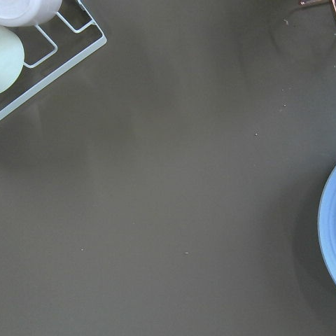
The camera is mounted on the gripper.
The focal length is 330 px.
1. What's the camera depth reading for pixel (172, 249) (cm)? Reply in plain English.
That's 37.9 cm.
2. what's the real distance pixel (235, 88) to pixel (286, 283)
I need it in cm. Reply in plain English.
It's about 23.5 cm.
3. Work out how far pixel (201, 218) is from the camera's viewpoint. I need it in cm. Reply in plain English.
Maybe 38.0 cm.
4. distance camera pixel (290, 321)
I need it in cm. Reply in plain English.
Roughly 35.9 cm.
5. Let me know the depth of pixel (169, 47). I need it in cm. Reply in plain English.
Estimated at 40.8 cm.
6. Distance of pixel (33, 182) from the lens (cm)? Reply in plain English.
It's roughly 40.3 cm from the lens.
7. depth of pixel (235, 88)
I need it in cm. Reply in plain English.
Roughly 39.4 cm.
